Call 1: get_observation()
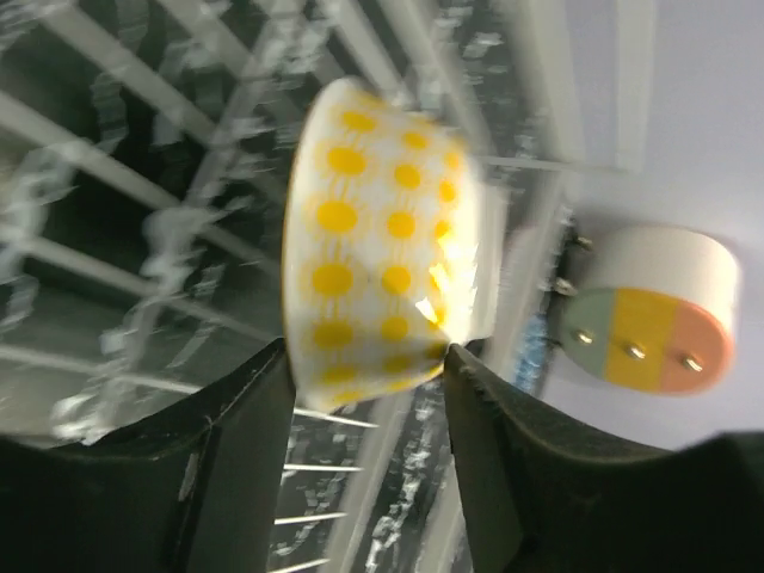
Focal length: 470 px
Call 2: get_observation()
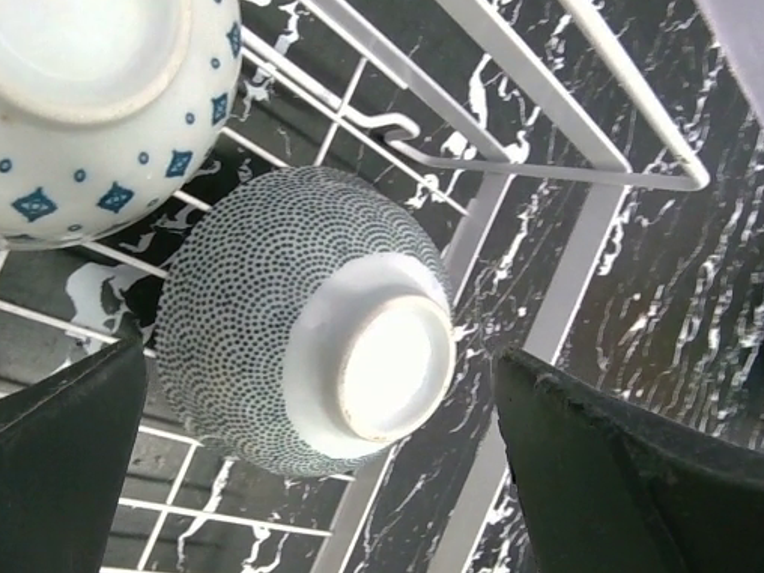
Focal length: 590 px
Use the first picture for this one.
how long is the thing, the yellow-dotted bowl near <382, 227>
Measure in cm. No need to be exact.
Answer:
9
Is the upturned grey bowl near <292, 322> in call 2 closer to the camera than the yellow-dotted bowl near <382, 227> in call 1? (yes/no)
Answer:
no
